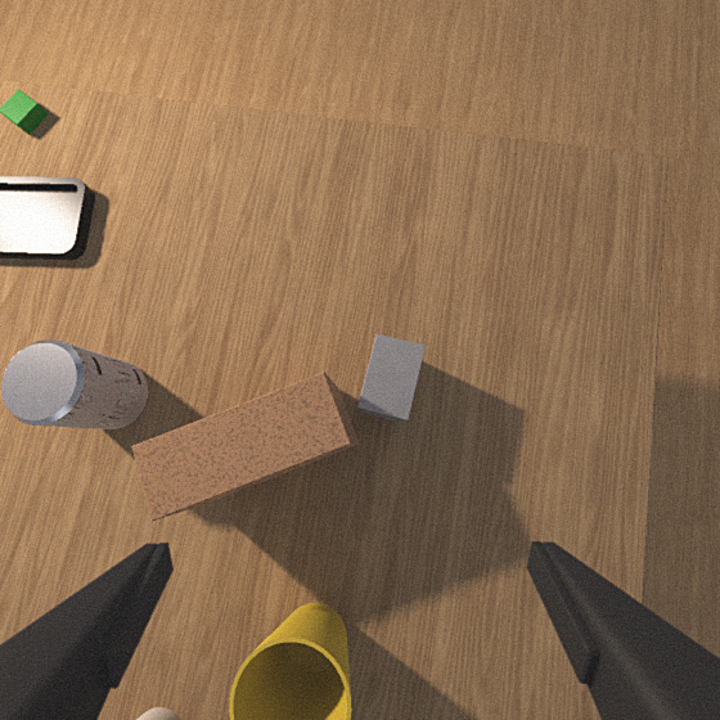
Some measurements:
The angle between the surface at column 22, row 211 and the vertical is 90°.
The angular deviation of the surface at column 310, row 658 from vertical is 90°.
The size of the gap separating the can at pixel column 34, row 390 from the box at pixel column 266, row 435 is 0.07 m.
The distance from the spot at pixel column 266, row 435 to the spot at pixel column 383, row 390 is 0.11 m.
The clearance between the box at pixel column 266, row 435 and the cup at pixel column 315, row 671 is 0.11 m.
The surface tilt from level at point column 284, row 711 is 83°.
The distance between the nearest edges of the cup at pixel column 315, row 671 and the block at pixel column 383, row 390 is 0.18 m.
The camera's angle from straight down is 11°.
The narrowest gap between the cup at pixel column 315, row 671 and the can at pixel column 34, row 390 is 0.24 m.
